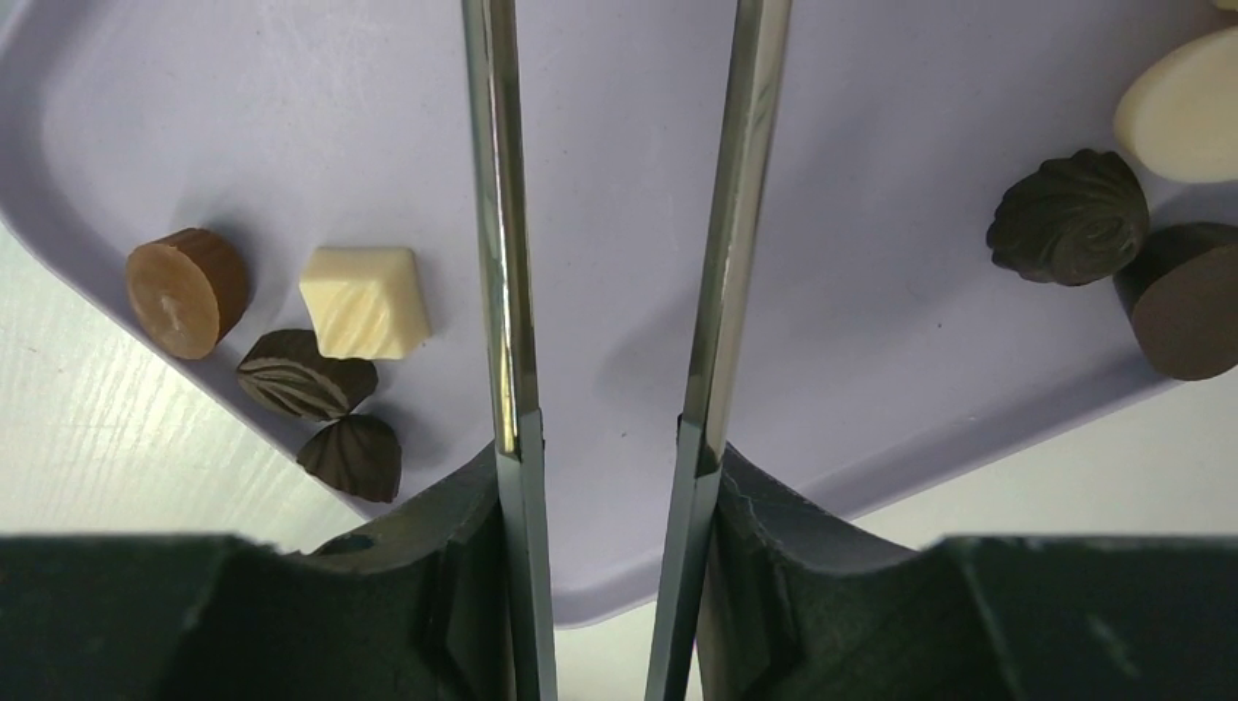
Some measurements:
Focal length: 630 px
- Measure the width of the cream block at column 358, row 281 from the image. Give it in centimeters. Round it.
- 3 centimeters
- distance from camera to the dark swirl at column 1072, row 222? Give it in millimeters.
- 129 millimeters
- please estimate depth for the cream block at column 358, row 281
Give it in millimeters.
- 153 millimeters
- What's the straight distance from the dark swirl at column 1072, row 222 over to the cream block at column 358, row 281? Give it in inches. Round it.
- 6 inches
